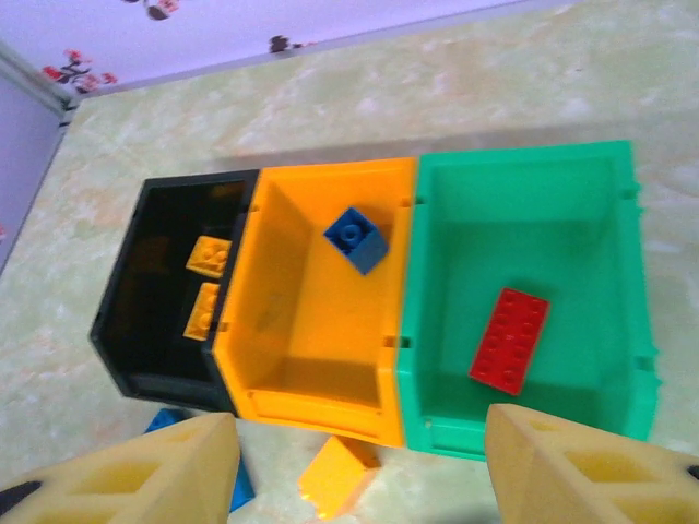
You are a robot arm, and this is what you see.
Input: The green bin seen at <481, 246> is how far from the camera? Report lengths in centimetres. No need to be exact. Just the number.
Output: 32
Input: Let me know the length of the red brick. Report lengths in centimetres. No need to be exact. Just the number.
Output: 6
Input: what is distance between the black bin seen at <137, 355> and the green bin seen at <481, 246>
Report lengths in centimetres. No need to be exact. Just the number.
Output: 29
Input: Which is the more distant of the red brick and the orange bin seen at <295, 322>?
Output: orange bin
